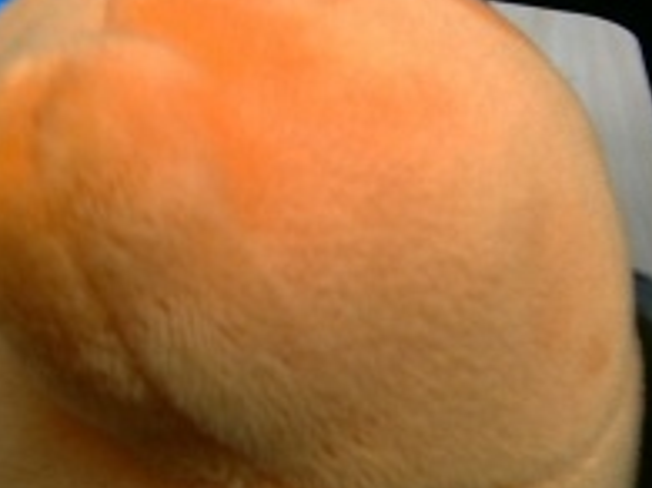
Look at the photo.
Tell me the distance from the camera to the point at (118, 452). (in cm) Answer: 5.8 cm
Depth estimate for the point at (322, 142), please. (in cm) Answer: 5.9 cm
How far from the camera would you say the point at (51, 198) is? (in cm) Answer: 5.3 cm
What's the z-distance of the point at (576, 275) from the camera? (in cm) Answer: 7.1 cm
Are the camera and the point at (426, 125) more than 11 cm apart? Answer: No
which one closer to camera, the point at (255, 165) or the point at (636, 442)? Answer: The point at (255, 165)
